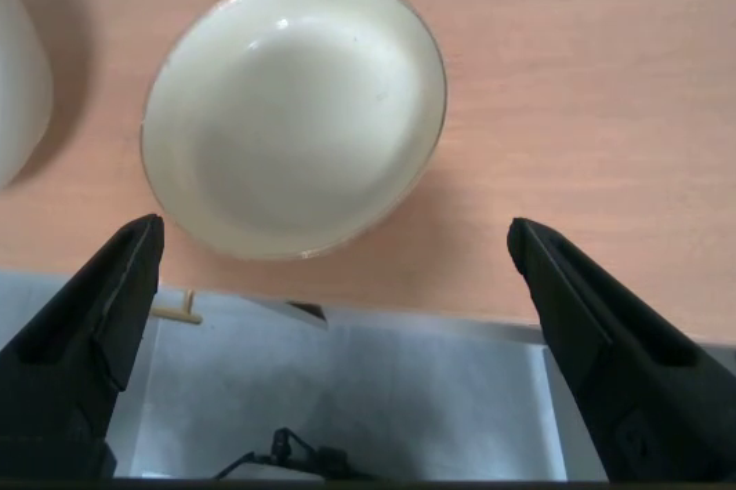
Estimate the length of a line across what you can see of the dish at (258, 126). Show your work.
Actual span ≈ 15.7 cm
Endpoints: (141, 126), (442, 126)
Span in pixels = 442 - 141 = 301 px
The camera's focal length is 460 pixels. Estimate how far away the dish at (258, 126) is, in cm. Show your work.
Distance = focal length · actual span / span in pixels = 460 · 15.7 / 301 = 24.0 cm
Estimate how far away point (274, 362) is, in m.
0.956
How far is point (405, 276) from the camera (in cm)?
19.7
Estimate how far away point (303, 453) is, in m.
0.912
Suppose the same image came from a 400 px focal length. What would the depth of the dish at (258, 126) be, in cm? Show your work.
Distance = focal length · actual span / span in pixels = 400 · 15.7 / 301 = 20.9 cm
